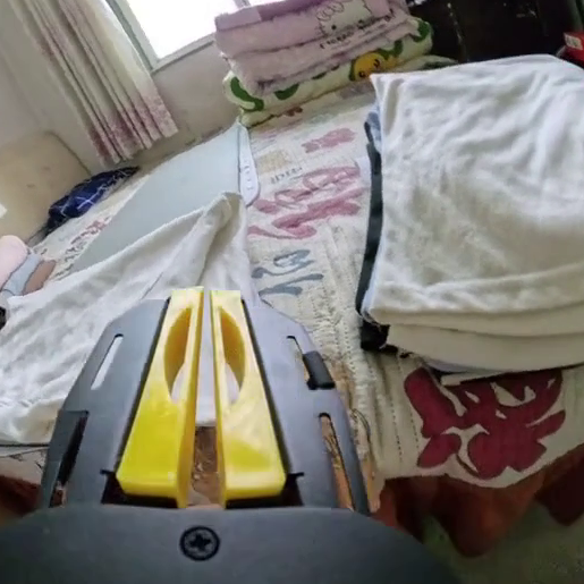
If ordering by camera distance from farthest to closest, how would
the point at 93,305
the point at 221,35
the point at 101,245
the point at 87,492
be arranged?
the point at 221,35, the point at 101,245, the point at 93,305, the point at 87,492

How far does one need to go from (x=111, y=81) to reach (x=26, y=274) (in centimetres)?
169.6

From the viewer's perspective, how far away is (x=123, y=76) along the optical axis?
5.236 ft

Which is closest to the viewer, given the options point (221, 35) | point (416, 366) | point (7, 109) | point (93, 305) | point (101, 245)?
point (416, 366)

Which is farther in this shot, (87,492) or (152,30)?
(152,30)

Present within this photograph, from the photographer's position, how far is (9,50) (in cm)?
135.0

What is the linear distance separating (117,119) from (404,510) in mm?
2456

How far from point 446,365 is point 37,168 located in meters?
2.476

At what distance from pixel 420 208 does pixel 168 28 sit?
8.382 feet

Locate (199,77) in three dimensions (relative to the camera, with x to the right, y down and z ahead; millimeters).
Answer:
(-533, -1430, 1775)

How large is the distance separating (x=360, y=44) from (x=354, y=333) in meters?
1.431

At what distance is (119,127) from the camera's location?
5.994ft

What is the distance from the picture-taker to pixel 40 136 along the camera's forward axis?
5.660 feet

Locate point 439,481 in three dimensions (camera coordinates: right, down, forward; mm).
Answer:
(144, 166, 253)

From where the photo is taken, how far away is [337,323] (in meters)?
0.304

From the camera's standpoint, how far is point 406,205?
0.270 metres

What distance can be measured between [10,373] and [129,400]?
518mm

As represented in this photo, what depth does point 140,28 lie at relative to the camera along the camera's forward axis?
167.1 cm

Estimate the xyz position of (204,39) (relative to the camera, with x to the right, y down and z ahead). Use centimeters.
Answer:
(-45.9, -166.1, 165.2)

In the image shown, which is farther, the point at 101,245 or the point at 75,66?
the point at 75,66

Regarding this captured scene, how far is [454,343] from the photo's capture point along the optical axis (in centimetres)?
20.8

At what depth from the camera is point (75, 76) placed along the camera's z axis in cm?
155.8

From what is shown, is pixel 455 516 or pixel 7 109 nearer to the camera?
pixel 455 516
